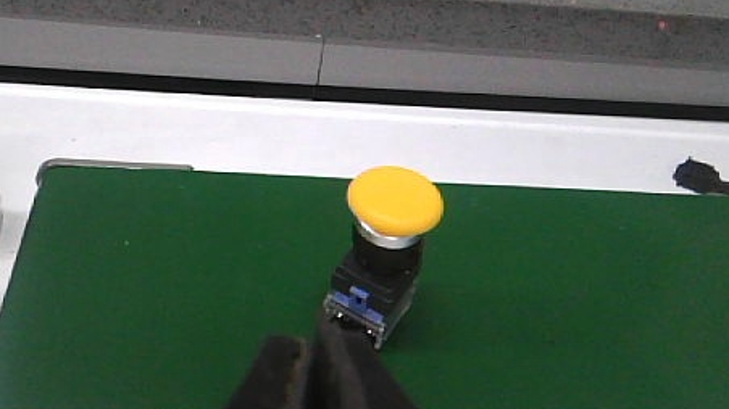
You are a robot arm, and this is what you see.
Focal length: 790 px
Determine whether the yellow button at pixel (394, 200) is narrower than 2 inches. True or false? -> true
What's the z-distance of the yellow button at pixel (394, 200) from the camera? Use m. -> 0.315 meters
